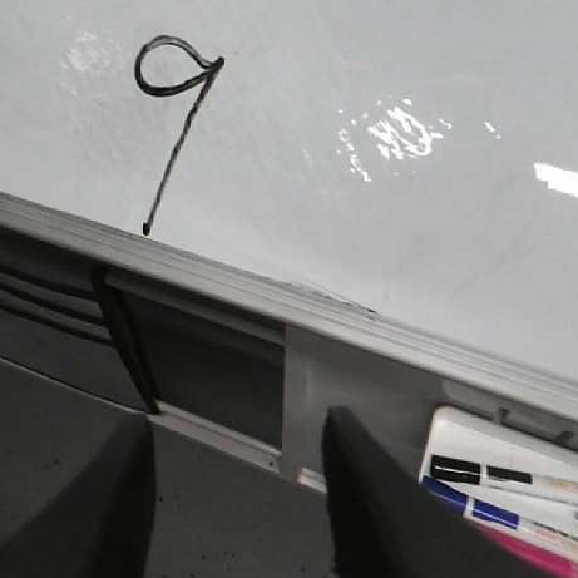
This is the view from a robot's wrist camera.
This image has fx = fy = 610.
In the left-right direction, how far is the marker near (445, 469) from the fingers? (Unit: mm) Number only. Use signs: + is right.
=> +145
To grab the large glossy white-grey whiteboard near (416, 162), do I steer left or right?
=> right
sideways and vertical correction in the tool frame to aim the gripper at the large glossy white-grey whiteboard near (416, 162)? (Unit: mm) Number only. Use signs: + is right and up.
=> +85, +25
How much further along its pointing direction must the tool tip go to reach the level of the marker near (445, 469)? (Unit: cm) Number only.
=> 25.0
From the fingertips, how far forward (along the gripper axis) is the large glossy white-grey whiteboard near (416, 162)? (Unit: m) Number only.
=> 0.185
